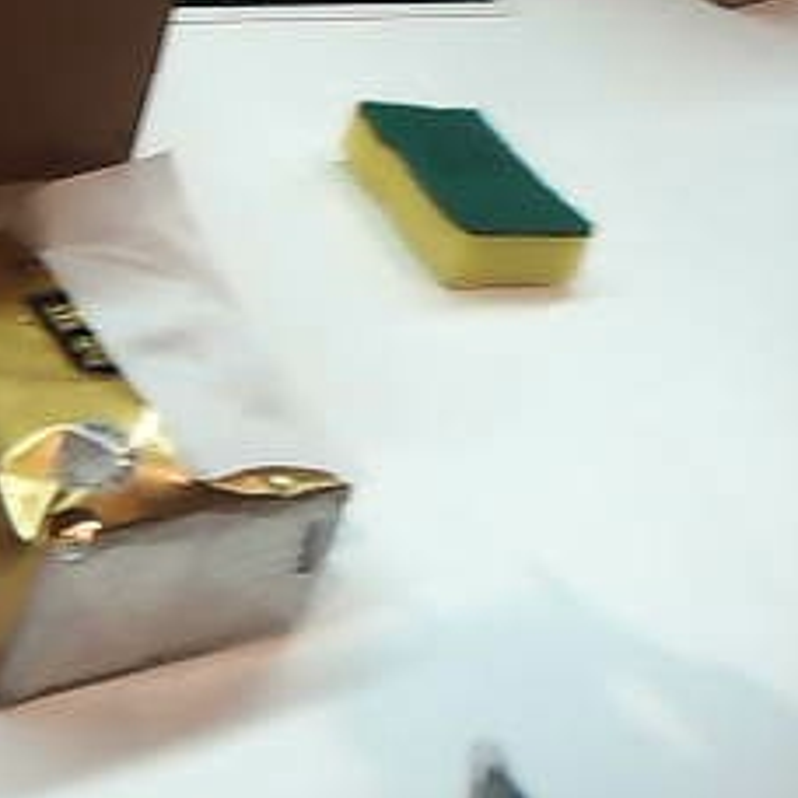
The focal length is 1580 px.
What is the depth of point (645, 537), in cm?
54.7
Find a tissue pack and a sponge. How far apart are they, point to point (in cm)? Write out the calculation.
Tissue pack: at (82, 554), depth ≈ 39.6 cm
Sponge: at (481, 218), depth ≈ 65.7 cm
Difference in the image plane ≈ 16.8 cm
Depth difference = 65.7 - 39.6 = 26.1 cm
Total distance = sqrt(difference in the image plane^2 + depth difference^2) = sqrt(16.8^2 + 26.1^2) = 31.0 cm
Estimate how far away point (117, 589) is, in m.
0.410
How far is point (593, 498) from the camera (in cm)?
55.8
